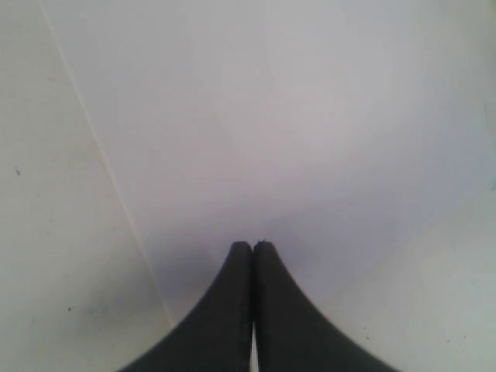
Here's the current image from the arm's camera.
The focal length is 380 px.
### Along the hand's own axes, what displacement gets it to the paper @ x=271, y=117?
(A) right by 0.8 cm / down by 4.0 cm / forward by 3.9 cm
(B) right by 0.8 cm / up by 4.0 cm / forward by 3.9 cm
B

